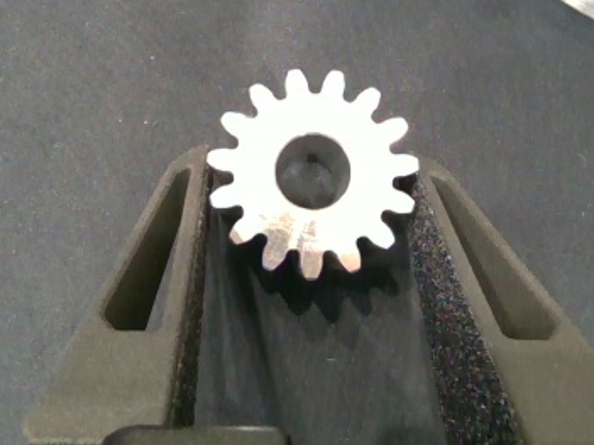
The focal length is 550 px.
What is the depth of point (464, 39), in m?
0.140
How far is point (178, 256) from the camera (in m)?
0.087
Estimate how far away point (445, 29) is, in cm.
14.0
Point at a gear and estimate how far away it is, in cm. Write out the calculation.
Location: (313, 134)
Edge pixels: (256, 117), (386, 247)
Apparent size = √((386 − 256)² + (247 − 117)²) = 184 px
Actual size ≈ 3.7 cm
Depth = focal length × actual size / apparent size = 550 × 3.7 / 184 = 11.1 cm
